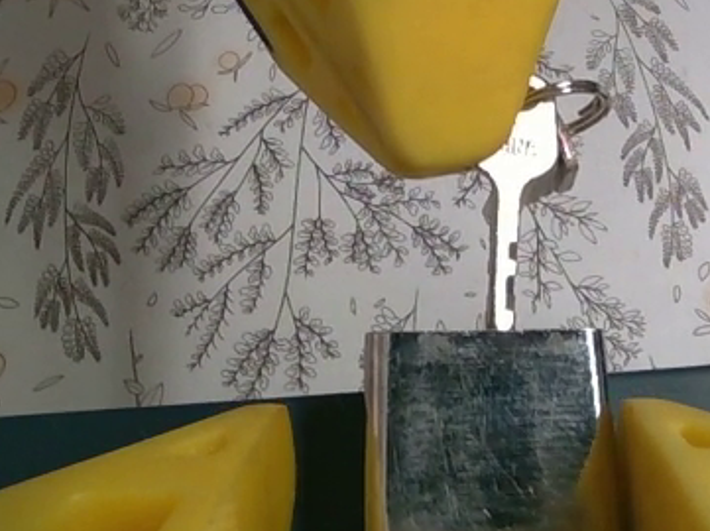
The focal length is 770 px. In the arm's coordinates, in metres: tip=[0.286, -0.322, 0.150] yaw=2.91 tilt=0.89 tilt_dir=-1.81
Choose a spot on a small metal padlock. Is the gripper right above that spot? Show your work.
Small metal padlock: at (486, 447)
Where the gripper would land: (456, 436)
Error right in the image ≈ 0.004 m
Error up in the image ≈ -0.002 m
Image right, in the arm's axes = (cos(yaw), sin(yaw)) = (cos(2.91), sin(2.91)) = (-0.973, 0.230)
Image up, in the arm's axes = (-sin(yaw), cos(yaw)) = (-0.230, -0.973)
Move = error right × image right + error up × image up = 0.004 × (-0.973, 0.230) + (-0.002) × (-0.230, -0.973) = (-0.003, 0.003) m
Target = tip + move = (0.286, -0.322) + (-0.003, 0.003) = (0.283, -0.319) m
Length of the move = √((-0.003)² + 0.003²) = 0.004 m
Lined up (within 0.02 m)? 0.004 < 0.02, so yes
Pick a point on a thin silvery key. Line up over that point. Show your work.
Thin silvery key: at (524, 197)
Where the gripper would land: (456, 436)
Error right in the image ≈ 0.010 m
Error up in the image ≈ 0.031 m
Image right, in the arm's axes = (cos(yaw), sin(yaw)) = (cos(2.91), sin(2.91)) = (-0.973, 0.230)
Image up, in the arm's axes = (-sin(yaw), cos(yaw)) = (-0.230, -0.973)
Move = error right × image right + error up × image up = 0.010 × (-0.973, 0.230) + 0.031 × (-0.230, -0.973) = (-0.017, -0.028) m
Target = tip + move = (0.286, -0.322) + (-0.017, -0.028) = (0.269, -0.350) m
Length of the move = √((-0.017)² + (-0.028)²) = 0.033 m
Lined up before moving (within 0.02 m)? 0.033 ≥ 0.02, so no
